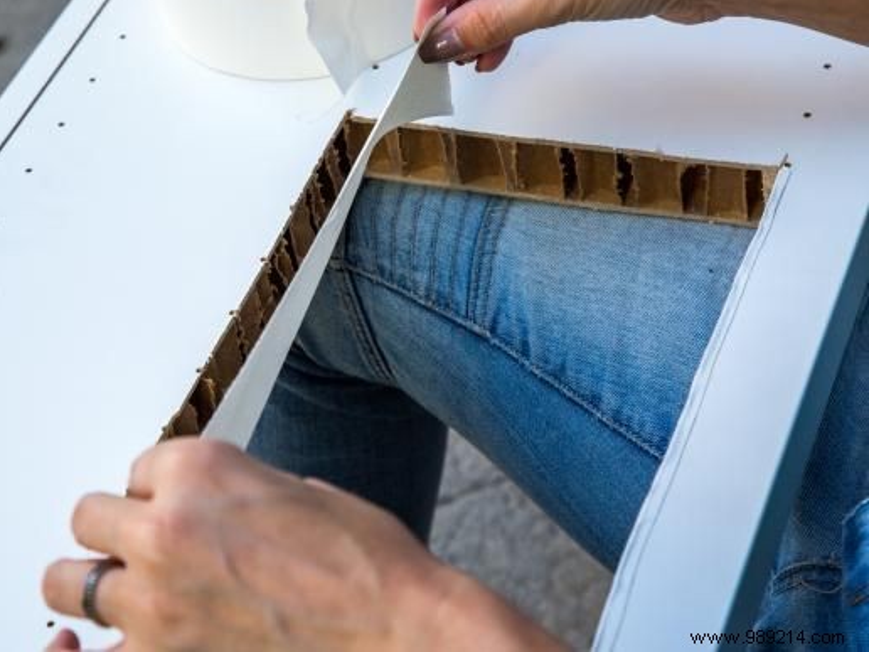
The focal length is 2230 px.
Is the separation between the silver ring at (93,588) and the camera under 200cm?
Yep.
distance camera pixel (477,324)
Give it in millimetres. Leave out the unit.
983
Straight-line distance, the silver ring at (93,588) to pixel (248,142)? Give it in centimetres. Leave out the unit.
26.8
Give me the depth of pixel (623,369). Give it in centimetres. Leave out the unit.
94.3
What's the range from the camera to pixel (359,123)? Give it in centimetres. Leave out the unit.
100.4
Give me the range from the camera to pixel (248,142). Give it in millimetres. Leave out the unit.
1008
